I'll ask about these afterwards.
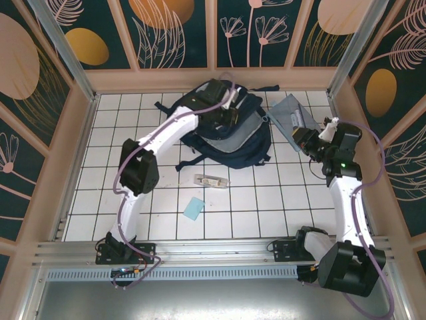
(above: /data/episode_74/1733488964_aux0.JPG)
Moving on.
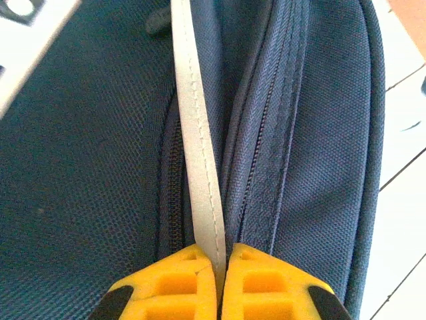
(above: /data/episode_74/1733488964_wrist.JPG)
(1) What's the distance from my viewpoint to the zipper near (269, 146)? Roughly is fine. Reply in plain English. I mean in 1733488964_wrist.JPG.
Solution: Somewhere near 105 mm.
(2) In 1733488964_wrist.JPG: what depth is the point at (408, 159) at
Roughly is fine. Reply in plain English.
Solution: Estimated at 362 mm.
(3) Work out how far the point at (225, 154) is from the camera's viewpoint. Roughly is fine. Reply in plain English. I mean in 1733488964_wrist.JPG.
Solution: Approximately 96 mm.
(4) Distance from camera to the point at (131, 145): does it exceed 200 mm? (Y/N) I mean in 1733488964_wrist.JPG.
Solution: N
